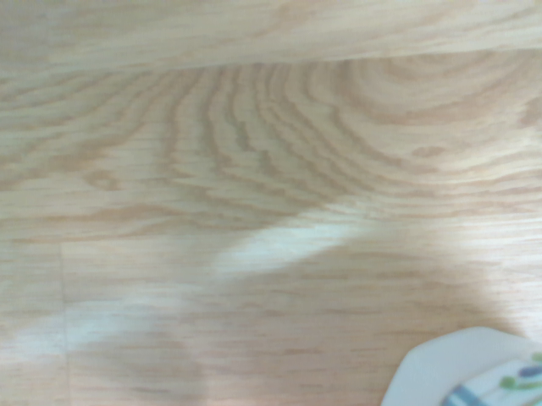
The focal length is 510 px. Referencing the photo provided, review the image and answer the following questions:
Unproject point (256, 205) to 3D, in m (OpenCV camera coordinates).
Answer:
(-0.005, 0.002, 0.157)

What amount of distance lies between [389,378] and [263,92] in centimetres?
9.5

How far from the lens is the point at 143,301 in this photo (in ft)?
0.513

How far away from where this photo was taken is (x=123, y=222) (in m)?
0.156

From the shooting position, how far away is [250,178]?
157 millimetres

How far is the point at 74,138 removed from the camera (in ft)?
0.510

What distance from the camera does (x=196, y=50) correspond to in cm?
15.6

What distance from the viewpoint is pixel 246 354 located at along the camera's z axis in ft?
0.516

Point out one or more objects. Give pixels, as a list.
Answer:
- mug (475, 371)

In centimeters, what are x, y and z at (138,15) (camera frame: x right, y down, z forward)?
(-4.0, -5.5, 15.5)

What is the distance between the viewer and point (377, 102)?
15.7 centimetres

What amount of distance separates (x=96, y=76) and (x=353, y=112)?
7.8 centimetres

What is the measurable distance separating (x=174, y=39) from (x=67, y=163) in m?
0.049

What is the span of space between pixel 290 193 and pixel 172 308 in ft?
0.165

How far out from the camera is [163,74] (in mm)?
155
